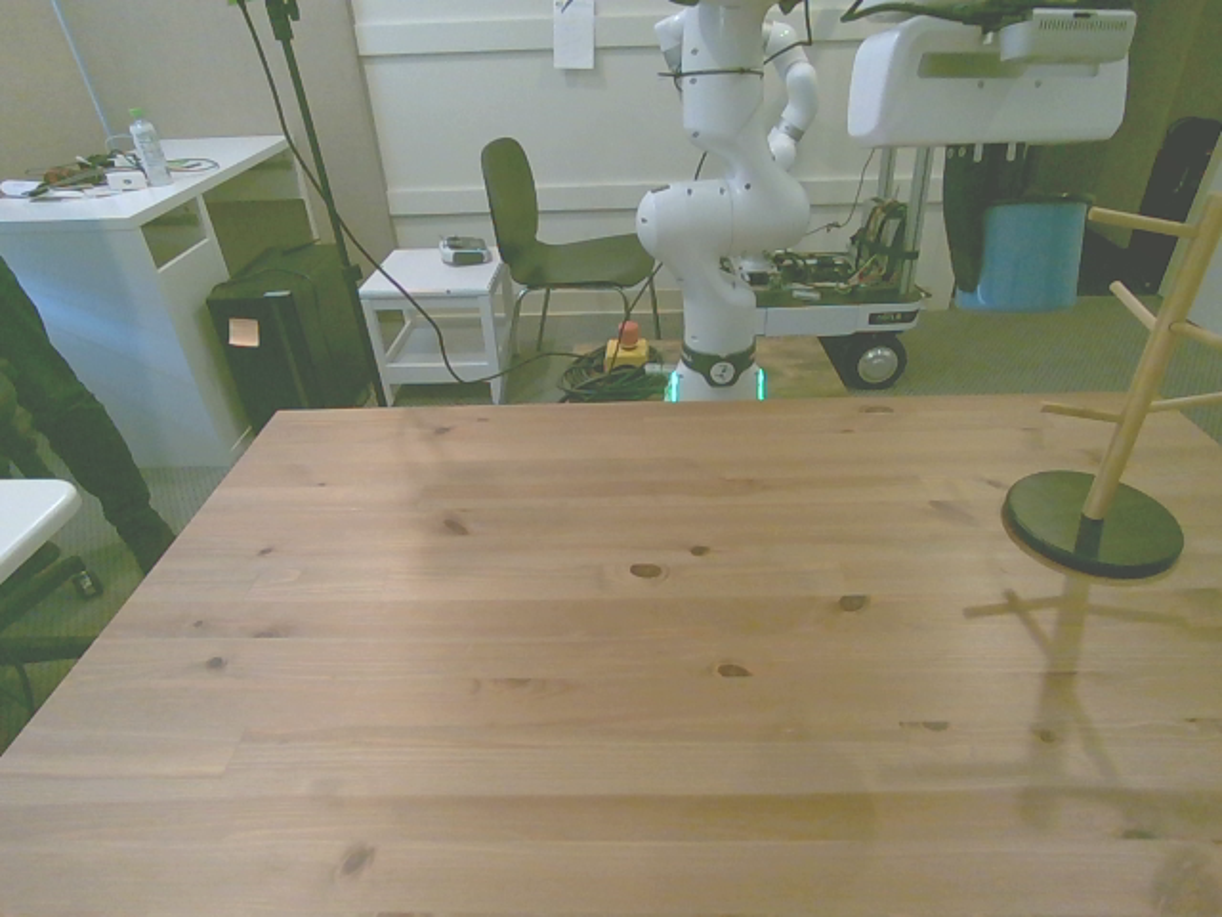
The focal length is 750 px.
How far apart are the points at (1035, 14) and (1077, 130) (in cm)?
8.9
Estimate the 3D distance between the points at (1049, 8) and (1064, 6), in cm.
1.0
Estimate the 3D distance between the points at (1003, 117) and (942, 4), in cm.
8.9
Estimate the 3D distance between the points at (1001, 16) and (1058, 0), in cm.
3.1
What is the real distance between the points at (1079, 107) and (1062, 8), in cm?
6.7
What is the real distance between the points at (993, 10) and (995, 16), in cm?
0.5
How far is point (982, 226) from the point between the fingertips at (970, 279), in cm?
4.0
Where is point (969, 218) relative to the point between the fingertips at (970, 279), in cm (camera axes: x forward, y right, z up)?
-2.7, -1.5, 3.6
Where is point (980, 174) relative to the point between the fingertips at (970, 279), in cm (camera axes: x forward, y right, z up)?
-3.5, -1.0, 6.4
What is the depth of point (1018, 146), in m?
0.515
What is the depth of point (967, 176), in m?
0.513
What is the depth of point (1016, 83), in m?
0.494
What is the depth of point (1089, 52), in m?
0.503
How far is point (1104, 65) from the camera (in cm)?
50.6
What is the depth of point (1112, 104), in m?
0.516
